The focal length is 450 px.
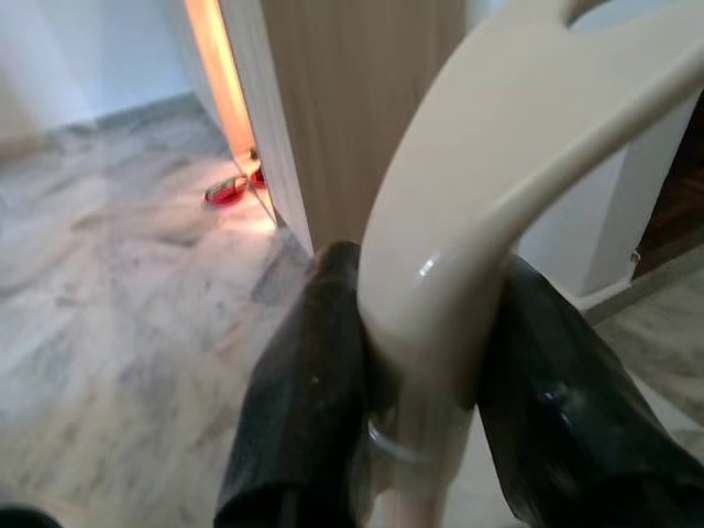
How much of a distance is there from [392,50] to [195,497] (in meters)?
0.947

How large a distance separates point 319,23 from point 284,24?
6.6 centimetres

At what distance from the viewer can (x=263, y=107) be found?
103.1 cm

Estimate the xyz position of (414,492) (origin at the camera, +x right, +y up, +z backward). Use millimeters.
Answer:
(12, -47, -88)

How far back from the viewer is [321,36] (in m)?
0.830

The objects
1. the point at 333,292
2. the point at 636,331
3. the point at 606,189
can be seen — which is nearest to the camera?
the point at 333,292

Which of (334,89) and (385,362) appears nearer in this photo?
(385,362)

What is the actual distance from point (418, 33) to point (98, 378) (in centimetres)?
107.0

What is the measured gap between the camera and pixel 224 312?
46.56 inches

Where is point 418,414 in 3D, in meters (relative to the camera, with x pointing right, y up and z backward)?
(0.011, -0.026, -0.073)

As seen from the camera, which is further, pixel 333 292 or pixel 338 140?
pixel 338 140

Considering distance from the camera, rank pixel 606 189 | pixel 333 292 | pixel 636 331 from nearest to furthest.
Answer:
1. pixel 333 292
2. pixel 606 189
3. pixel 636 331

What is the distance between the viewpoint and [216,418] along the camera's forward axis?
3.071 ft

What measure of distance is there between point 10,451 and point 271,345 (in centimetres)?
119.8

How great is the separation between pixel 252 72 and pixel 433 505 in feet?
3.454

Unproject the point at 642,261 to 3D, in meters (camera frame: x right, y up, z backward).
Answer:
(0.609, -0.008, -0.922)

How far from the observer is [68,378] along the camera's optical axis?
1.075m

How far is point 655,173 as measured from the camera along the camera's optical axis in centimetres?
78.1

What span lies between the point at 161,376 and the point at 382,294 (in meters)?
1.116

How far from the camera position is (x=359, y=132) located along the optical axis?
95.3 cm

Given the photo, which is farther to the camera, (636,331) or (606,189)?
(636,331)

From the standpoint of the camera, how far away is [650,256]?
927 mm

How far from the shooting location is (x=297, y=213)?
1132mm
